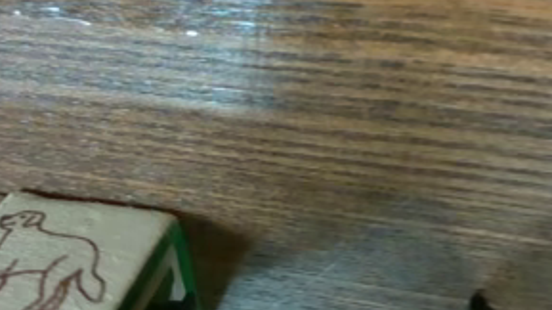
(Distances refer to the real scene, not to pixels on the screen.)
direct distance the spot at (281,142)–the spot at (117,134): 2.5 cm
sensor-to-spot at (281,142) distance: 8.5 cm
depth of the spot at (402,270): 9.3 cm
